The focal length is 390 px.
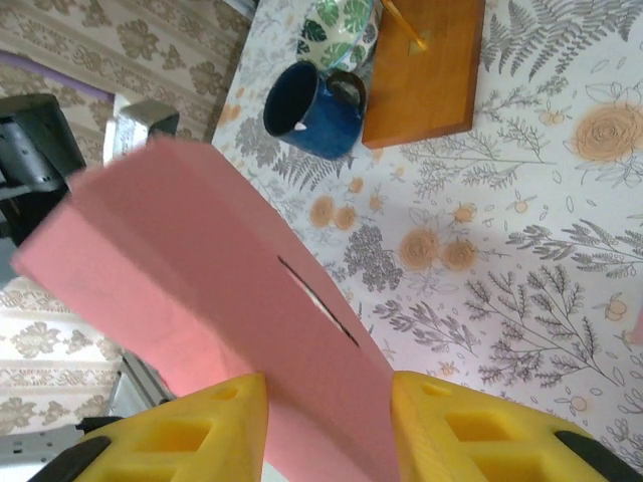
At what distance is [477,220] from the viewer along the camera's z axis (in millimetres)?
341

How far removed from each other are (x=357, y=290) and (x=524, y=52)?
0.273 metres

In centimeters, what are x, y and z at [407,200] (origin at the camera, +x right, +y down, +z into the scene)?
(8.4, -4.1, 39.8)

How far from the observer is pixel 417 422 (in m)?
0.070

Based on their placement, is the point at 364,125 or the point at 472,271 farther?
the point at 364,125

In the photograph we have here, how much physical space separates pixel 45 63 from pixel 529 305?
0.755 m

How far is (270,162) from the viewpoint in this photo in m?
0.584

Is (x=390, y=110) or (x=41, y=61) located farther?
(x=41, y=61)

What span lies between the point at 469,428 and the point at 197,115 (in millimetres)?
824

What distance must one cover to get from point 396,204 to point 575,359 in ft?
0.682

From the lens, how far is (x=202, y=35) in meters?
0.761

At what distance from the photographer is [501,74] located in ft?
1.171

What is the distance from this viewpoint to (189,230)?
0.106m

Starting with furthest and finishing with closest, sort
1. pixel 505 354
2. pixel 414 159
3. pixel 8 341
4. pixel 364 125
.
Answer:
pixel 8 341, pixel 364 125, pixel 414 159, pixel 505 354

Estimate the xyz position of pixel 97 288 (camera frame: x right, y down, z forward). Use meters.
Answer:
(-0.056, 0.012, 0.096)

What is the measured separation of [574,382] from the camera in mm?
267

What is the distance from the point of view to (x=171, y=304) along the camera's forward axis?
9.2cm
